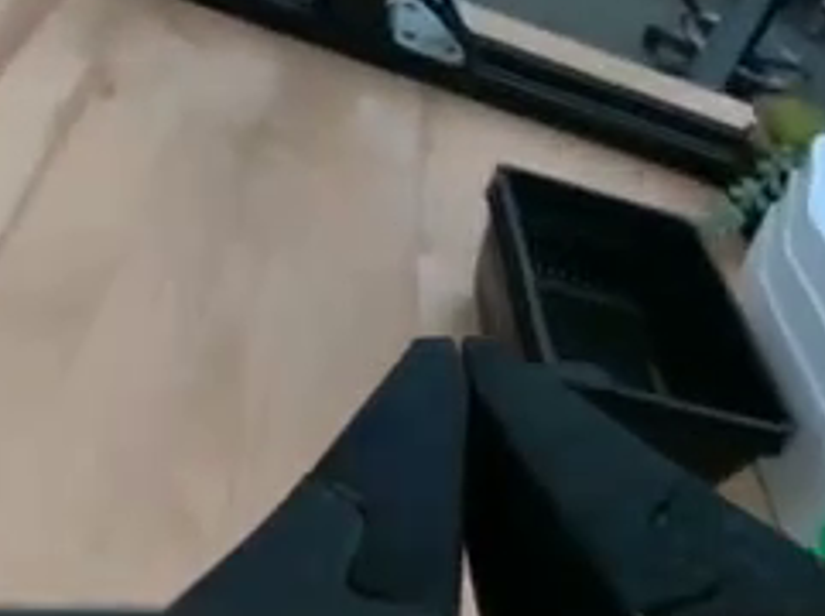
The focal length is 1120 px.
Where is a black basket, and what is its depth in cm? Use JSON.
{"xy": [604, 292], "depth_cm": 56.0}
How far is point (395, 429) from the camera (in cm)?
8.3
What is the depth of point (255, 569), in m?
0.06
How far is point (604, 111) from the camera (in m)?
0.75
